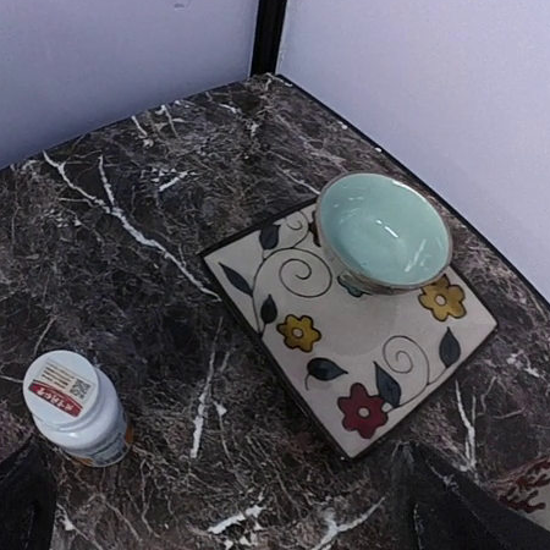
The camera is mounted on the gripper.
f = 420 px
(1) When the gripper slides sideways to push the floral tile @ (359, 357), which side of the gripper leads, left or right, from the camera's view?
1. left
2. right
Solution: 2
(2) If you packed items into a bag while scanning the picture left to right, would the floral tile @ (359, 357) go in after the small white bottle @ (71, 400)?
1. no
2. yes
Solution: 2
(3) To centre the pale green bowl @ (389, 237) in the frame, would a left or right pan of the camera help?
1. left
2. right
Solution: 2
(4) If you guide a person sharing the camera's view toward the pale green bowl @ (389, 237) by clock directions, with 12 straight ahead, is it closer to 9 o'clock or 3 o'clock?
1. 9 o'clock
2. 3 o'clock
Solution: 2
